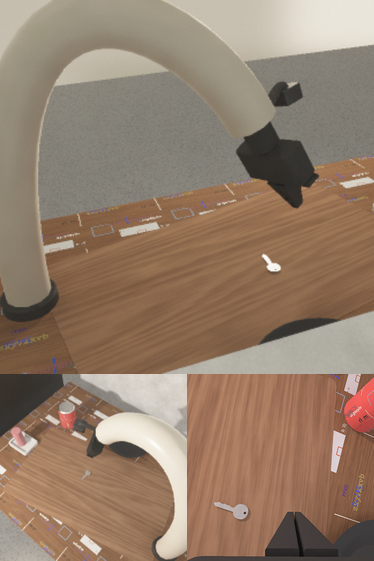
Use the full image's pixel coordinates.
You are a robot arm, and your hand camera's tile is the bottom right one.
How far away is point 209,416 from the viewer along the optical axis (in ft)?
0.960

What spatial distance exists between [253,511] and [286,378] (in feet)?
0.814

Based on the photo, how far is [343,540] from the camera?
283 millimetres

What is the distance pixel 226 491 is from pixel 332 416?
0.236 meters

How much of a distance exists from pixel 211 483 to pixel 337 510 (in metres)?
0.213

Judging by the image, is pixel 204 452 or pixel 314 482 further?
pixel 314 482

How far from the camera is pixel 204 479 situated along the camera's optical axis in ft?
0.900

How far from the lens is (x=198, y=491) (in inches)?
10.61

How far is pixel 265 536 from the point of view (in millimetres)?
278

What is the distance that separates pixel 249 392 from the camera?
0.315 m

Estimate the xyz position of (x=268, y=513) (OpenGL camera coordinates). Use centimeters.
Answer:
(-1.9, -7.4, -28.5)

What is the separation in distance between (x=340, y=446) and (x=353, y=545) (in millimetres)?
176

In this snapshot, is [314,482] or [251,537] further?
[314,482]

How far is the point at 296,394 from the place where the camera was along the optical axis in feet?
1.095

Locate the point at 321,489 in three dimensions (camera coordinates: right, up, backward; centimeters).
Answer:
(7.2, -3.9, -31.1)

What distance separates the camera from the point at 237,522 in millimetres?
273
